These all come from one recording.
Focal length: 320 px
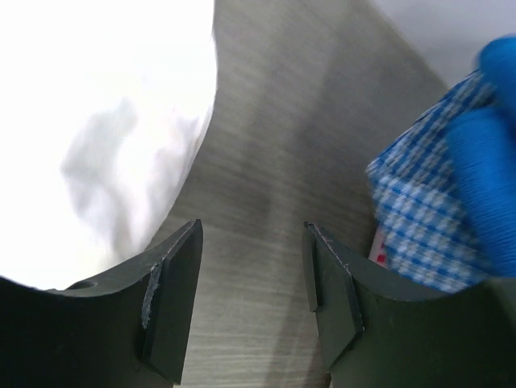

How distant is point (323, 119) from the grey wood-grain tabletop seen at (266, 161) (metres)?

roughly 0.057m

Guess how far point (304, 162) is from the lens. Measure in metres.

roughly 0.222m

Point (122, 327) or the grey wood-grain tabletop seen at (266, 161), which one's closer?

point (122, 327)

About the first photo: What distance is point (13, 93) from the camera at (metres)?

roughly 0.131m

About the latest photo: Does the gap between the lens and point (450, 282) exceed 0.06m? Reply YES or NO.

YES

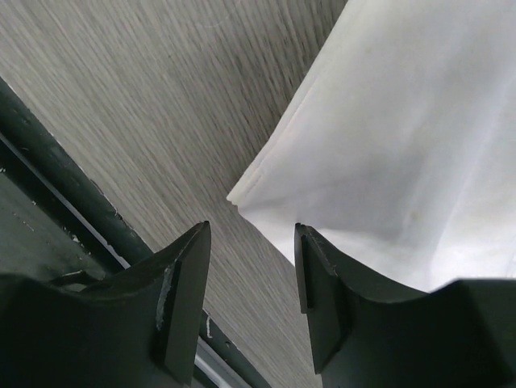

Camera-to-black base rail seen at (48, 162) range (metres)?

roughly 0.168m

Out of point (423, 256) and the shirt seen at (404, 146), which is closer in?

the shirt seen at (404, 146)

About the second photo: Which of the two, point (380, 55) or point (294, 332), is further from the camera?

point (294, 332)

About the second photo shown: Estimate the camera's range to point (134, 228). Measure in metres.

roughly 0.179m

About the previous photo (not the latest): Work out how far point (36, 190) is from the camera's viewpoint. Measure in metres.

roughly 0.138m

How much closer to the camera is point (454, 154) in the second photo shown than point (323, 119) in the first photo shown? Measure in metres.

0.100m

